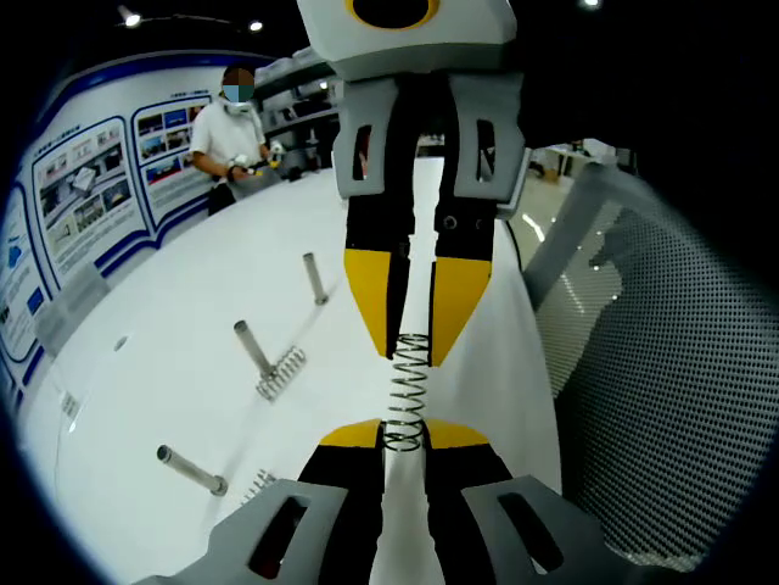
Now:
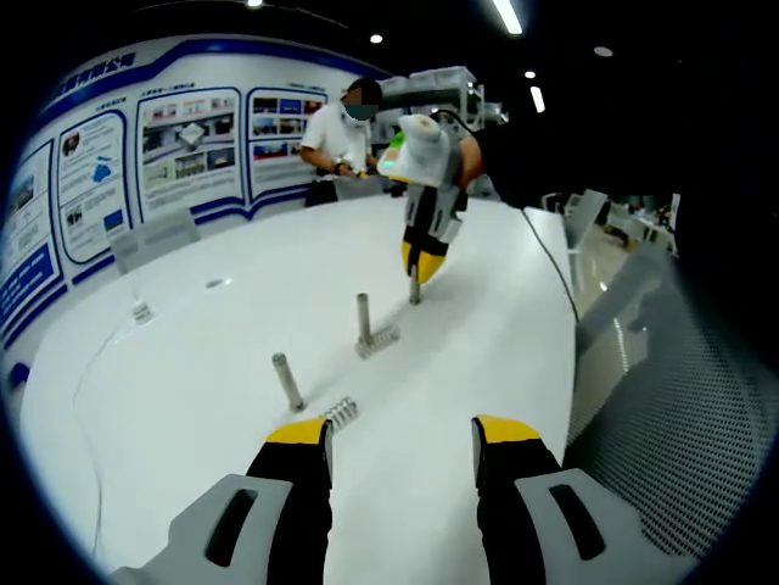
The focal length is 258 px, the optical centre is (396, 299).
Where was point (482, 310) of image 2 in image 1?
hidden
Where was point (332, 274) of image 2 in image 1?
[227, 292]
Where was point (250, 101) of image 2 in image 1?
[134, 125]
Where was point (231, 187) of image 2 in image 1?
[133, 220]
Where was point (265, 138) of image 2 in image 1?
[156, 158]
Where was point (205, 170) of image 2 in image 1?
[103, 212]
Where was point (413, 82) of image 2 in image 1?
[297, 60]
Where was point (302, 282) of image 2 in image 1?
[197, 312]
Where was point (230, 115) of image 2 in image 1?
[117, 145]
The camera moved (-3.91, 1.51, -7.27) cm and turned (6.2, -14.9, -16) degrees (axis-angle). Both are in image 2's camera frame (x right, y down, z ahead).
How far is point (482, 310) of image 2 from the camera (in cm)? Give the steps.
Match in image 1: hidden, so can't triangulate
Estimated depth ≈ 35.0 cm
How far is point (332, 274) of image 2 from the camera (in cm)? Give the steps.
Match in image 1: (227, 292)
Lens distortion: too large to triangulate
Estimated depth ≈ 45.4 cm
